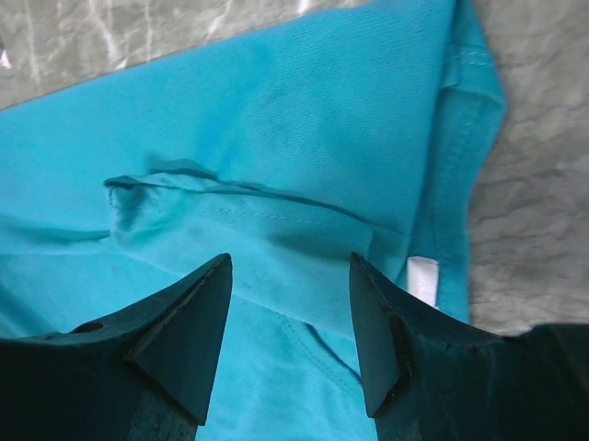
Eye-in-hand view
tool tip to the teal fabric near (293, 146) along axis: 39 millimeters.
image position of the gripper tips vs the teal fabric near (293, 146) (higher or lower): Lower.
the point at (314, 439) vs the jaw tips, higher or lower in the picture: Lower.
